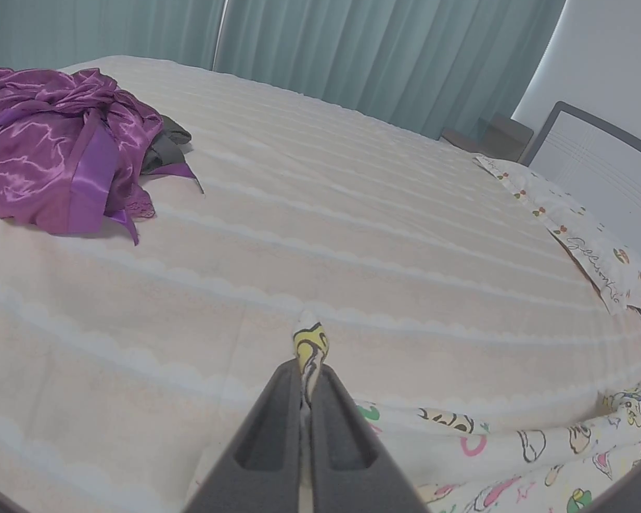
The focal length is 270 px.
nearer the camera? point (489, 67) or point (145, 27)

Point (145, 27).

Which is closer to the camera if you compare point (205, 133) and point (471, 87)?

Point (205, 133).

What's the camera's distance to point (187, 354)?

16.1 cm.

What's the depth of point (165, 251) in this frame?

21.2 cm.

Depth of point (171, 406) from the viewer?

13.6 cm.

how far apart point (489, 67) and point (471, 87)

15.7 cm.

